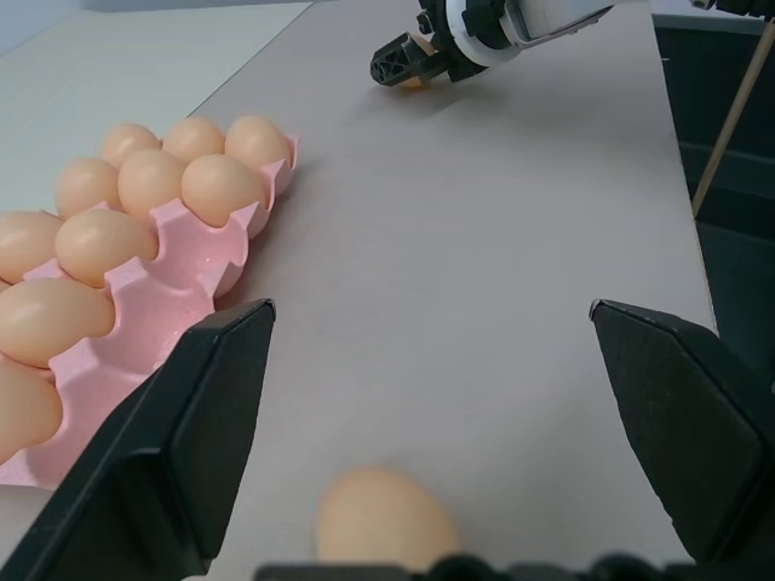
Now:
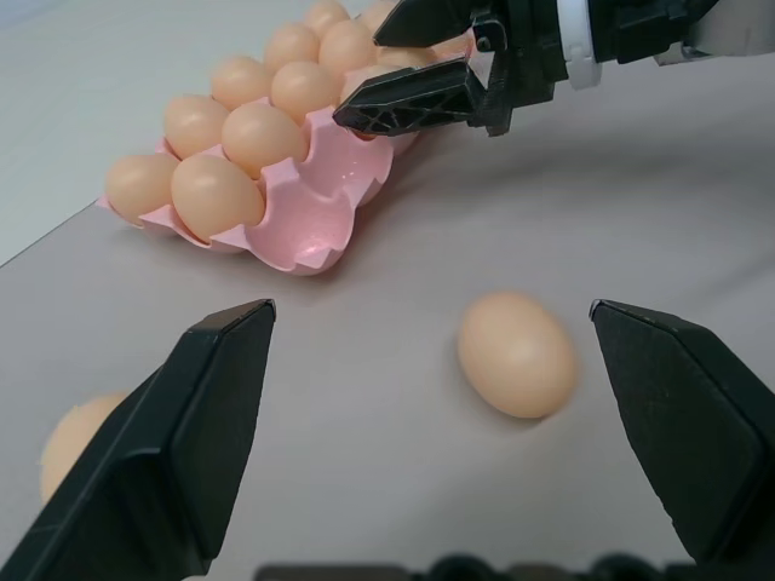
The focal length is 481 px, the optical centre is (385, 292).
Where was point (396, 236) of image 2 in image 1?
hidden
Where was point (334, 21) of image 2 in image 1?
[136, 147]
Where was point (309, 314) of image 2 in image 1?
hidden
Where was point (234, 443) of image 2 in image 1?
on the gripper
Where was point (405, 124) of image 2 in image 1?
moved
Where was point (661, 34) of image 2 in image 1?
moved
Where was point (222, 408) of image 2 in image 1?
on the gripper
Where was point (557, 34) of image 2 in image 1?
moved
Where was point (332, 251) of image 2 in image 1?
hidden
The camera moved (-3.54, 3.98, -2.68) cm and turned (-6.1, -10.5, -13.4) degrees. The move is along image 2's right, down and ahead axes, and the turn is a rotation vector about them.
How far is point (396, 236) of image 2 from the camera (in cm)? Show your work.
Same point in image 1: hidden, so can't triangulate
Depth by eye ≈ 24.1 cm
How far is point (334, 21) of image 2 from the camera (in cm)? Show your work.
Same point in image 1: (136, 147)
Lens distortion: small
With the camera's turn undone = (136, 147) rotated by (6.1, 10.5, 13.4) degrees = (274, 58)
Shift in x = 274 - 334 = -60 px
Pixels from centre = 274 - 385 = -111 px
Depth = (focal length · move right - pixels from centre · move ahead) / shift = (481 · (-3.54) - (-111) · (-2.68)) / (-60) = (-1702.74 - 297.48) / (-60) = -2000.22 / (-60) = 33.3 cm
